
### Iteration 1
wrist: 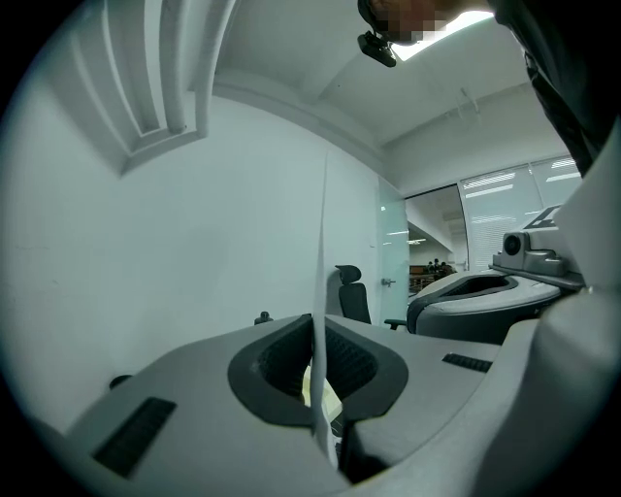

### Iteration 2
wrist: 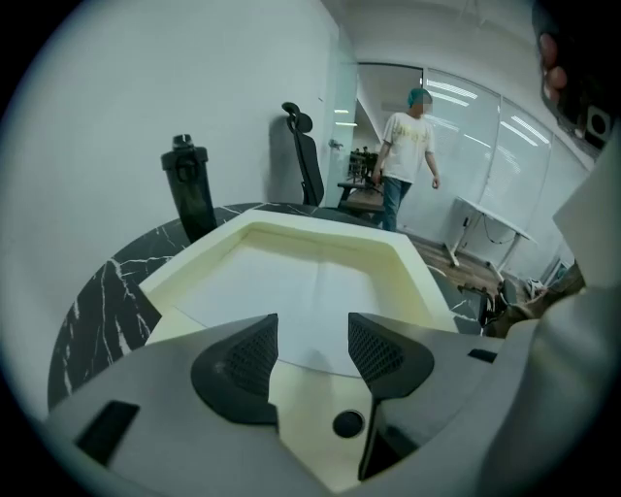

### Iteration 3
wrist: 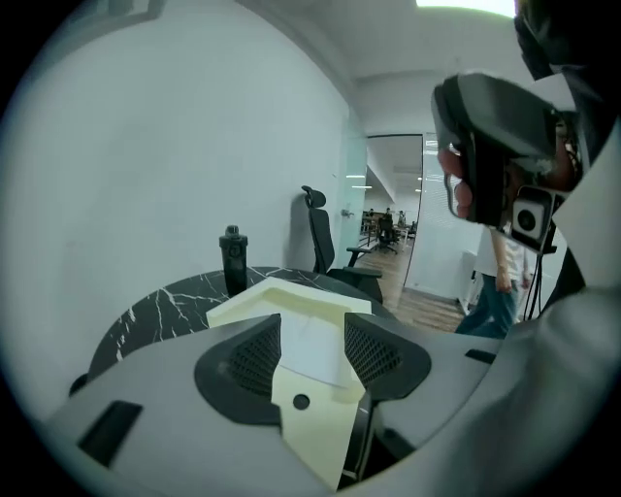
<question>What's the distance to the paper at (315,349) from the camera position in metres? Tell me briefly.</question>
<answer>Approximately 0.28 metres.</answer>
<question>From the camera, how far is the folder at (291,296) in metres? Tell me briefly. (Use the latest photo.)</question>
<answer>I'd say 0.40 metres.</answer>
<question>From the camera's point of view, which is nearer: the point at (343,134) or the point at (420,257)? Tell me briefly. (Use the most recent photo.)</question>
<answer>The point at (343,134), by the look of it.</answer>
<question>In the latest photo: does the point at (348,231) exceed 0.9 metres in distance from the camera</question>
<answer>Yes</answer>
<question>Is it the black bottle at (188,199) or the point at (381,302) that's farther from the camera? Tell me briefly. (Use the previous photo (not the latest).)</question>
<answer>It's the black bottle at (188,199).</answer>
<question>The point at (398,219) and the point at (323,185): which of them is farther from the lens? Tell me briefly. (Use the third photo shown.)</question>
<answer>The point at (398,219), by depth.</answer>
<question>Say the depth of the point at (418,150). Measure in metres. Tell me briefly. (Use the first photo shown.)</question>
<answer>1.80 metres from the camera.</answer>
